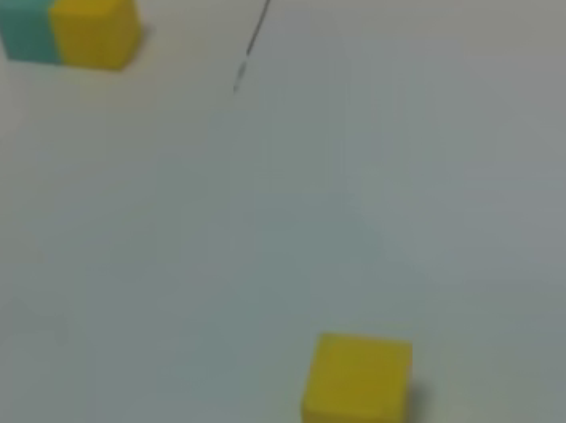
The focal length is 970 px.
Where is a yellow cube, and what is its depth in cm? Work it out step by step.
Location: (355, 399)
Edges: (302, 394), (408, 406)
Apparent size = √((408 − 302)² + (406 − 394)²) = 107 px
True size ≈ 4.2 cm
Depth = focal length × true size / apparent size = 970 × 4.2 / 107 = 38.1 cm
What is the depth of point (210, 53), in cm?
60.3
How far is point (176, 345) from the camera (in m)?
0.459
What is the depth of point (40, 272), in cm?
49.8
